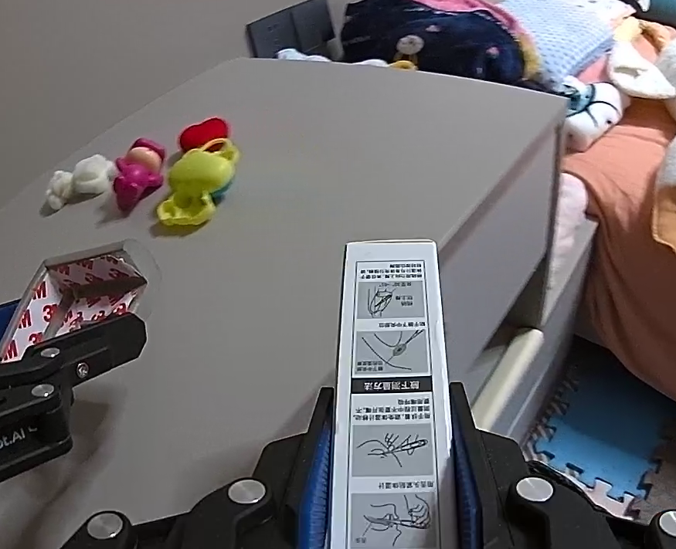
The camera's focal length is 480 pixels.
Prompt: What is the depth value of pixel column 323, row 132?
Response: About 39.6 centimeters

Prompt: What is the depth value of pixel column 191, row 173?
Response: About 33.3 centimeters

Prompt: What is the depth value of pixel column 507, row 114?
Response: About 36.3 centimeters

Prompt: What is the depth value of pixel column 83, row 262?
Response: About 18.2 centimeters

Prompt: What is the depth value of pixel column 589, row 74?
Response: About 82.7 centimeters

Prompt: What is the depth value of pixel column 269, row 340?
Response: About 24.1 centimeters

